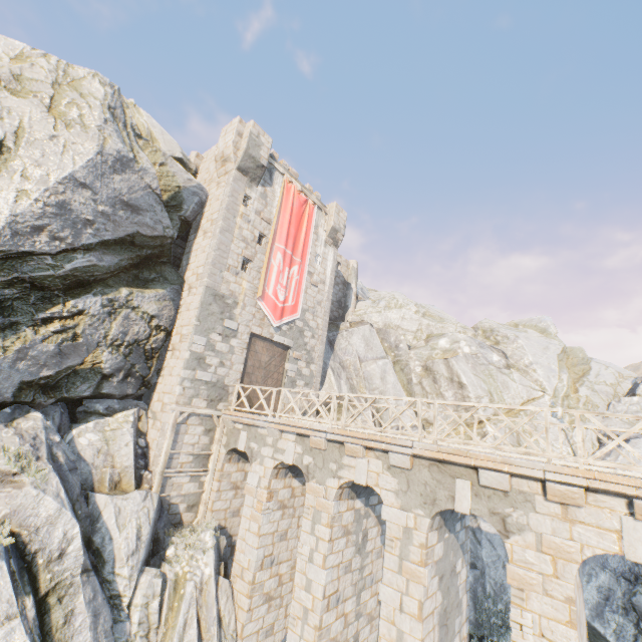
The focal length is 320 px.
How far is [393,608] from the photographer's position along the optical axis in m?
8.20

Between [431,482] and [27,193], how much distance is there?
46.8 ft

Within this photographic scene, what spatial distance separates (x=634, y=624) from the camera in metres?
13.3

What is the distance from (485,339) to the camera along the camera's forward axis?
29.9 metres

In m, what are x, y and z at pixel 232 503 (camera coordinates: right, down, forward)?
(-3.91, 8.02, 14.15)

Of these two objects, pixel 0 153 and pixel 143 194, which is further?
pixel 143 194

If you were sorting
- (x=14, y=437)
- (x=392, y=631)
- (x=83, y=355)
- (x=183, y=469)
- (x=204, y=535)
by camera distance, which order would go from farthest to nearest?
(x=183, y=469) > (x=204, y=535) > (x=83, y=355) > (x=14, y=437) > (x=392, y=631)

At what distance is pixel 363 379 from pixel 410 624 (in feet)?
52.0

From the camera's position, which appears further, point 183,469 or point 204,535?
point 183,469

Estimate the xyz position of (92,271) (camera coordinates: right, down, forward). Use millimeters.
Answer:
(-8276, -1801, 11641)

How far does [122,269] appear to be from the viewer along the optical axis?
43.7 feet

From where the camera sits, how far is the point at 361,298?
30.2 metres

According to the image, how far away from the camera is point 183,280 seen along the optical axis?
15.9 m

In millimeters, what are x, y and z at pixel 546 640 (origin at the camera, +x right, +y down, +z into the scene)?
(4486, 6365, 6395)

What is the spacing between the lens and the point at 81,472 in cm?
1059

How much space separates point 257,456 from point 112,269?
368 inches

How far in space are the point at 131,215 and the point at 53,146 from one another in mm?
3018

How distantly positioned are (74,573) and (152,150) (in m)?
16.8

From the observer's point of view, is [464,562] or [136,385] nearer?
[464,562]

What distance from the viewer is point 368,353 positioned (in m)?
25.0

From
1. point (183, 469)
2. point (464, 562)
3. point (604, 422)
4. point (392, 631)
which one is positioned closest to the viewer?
point (392, 631)

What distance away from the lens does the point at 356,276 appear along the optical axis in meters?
29.3

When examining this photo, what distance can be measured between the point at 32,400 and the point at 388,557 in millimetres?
11591
